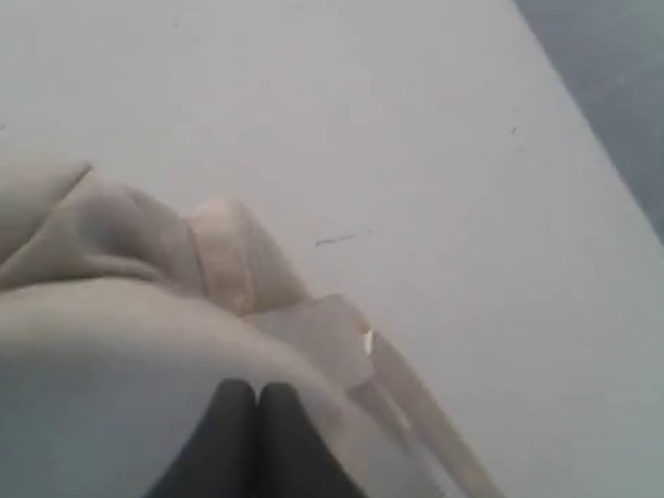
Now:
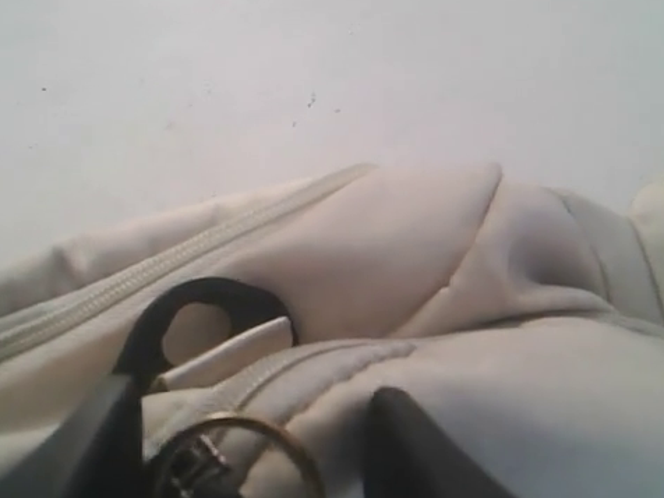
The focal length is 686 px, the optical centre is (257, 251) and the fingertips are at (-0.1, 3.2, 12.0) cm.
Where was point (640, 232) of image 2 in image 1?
[193, 228]
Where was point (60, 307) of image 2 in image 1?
out of view
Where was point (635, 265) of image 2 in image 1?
[186, 250]
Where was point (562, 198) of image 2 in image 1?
[133, 194]
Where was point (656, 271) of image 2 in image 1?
[201, 255]
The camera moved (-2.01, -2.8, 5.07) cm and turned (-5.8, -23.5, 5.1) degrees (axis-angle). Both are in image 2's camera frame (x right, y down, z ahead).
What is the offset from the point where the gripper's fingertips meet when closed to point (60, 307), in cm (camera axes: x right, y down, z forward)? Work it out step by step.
Same point in image 1: out of view, so can't triangulate
Estimated depth ≈ 17.1 cm
Right of the camera = (x - centre x) · depth / focal length = (60 - 257) · 17.1 / 686 = -4.9 cm
Down from the camera = (y - centre y) · depth / focal length = (307 - 251) · 17.1 / 686 = 1.4 cm
From the fingertips = (right, down, depth) - fingertips = (-4.9, 1.4, 17.1) - (-0.1, 3.2, 12.0) = (-4.8, -1.8, 5.1) cm
Would closing now pinch that exact spot? no
